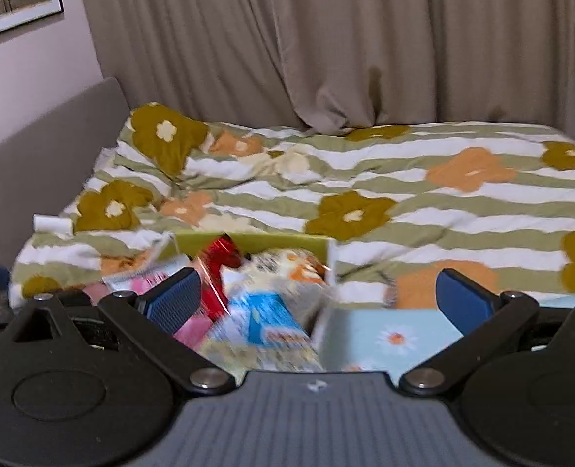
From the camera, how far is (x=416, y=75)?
4.159 ft

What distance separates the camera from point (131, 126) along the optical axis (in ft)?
4.094

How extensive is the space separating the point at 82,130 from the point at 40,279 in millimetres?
761

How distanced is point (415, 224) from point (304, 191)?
1.244 feet

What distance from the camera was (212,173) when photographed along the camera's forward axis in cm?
123.6

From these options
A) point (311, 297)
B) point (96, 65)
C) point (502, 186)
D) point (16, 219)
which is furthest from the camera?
point (96, 65)

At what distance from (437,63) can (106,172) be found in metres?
1.384

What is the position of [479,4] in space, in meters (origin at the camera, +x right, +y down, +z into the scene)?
(0.712, -0.839, 1.029)

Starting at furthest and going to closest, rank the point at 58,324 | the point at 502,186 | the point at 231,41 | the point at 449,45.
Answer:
the point at 231,41 > the point at 449,45 > the point at 502,186 > the point at 58,324

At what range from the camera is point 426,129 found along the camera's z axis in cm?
127.4

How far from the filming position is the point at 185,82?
1.543 meters

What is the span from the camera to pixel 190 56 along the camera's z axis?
56.62 inches

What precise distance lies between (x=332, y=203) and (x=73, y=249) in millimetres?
756

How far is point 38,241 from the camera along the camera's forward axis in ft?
3.101

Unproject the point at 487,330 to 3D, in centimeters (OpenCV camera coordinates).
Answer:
(4.4, 2.3, 7.1)

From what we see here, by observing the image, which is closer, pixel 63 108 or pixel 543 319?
pixel 543 319

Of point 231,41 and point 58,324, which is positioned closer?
point 58,324

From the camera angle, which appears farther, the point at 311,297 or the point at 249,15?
the point at 249,15

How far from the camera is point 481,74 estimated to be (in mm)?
1205

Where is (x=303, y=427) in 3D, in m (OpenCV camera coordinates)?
(0.002, 0.030, 0.050)

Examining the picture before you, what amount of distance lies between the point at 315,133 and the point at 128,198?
29.47 inches

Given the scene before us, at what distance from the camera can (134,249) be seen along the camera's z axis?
3.165 feet

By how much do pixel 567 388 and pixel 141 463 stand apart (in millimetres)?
68
